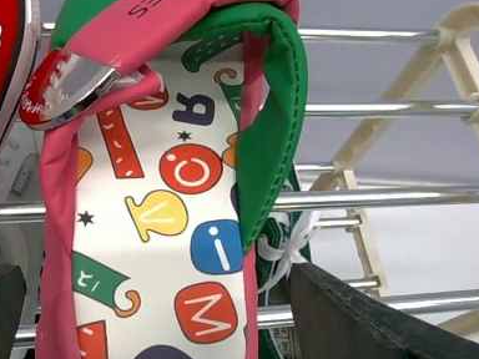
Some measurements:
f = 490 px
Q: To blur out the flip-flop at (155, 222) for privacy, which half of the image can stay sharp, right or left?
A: right
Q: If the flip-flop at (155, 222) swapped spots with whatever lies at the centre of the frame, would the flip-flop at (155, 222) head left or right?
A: right
